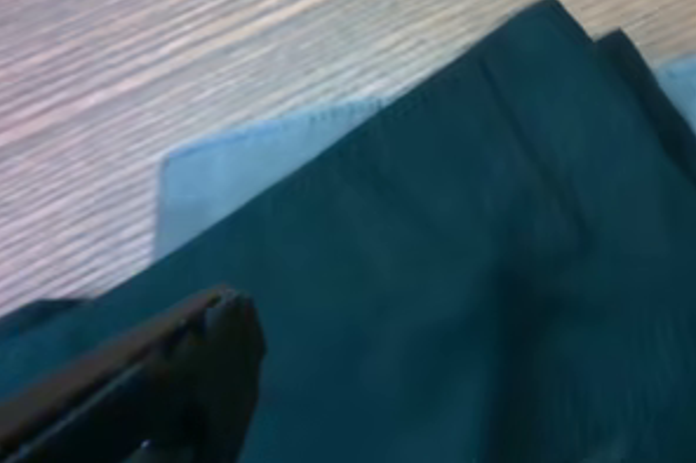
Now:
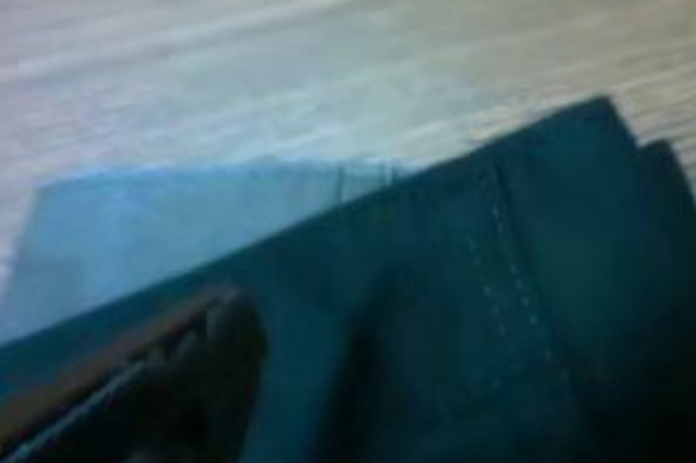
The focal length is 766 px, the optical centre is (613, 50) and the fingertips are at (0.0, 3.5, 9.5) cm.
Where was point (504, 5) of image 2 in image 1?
out of view
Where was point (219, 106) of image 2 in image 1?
[281, 85]
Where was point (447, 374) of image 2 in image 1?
[481, 223]
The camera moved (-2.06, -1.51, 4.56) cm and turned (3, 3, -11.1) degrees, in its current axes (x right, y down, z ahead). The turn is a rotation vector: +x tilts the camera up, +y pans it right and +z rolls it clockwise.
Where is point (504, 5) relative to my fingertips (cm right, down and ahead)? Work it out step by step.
In image 1: out of view, so can't triangulate
Estimated depth ≈ 25.9 cm
Right of the camera = (x - centre x) × depth / focal length = (504 - 613) × 25.9 / 766 = -3.7 cm
Down from the camera = (y - centre y) × depth / focal length = (5 - 50) × 25.9 / 766 = -1.5 cm
From the fingertips = (right, down, depth) - fingertips = (-3.7, -1.5, 25.9) - (0.0, 3.5, 9.5) = (-3.7, -5.0, 16.4) cm
Between the fingers? no
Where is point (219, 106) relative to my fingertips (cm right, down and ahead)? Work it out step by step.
In image 1: (281, 85)
Lens distortion: small
Corrected for the turn = (281, 85) rotated by (-3, -3, 11.1) degrees = (227, 56)
Shift in y = 56 - 106 = -50 px
Pixels from centre = 56 - 50 = 6 px
Depth = (focal length × move down - pixels from centre × move ahead) / shift = (766 × (-1.51) - 6 × 4.56) / (-50) = (-1156.66 - 27.36) / (-50) = -1184.02 / (-50) = 23.7 cm
Right of the camera = (x - centre x) × depth / focal length = (219 - 613) × 23.7 / 766 = -12.2 cm
Down from the camera = (y - centre y) × depth / focal length = (106 - 50) × 23.7 / 766 = 1.7 cm
From the fingertips = (right, down, depth) - fingertips = (-12.2, 1.7, 23.7) - (0.0, 3.5, 9.5) = (-12.2, -1.8, 14.2) cm
Between the fingers? no
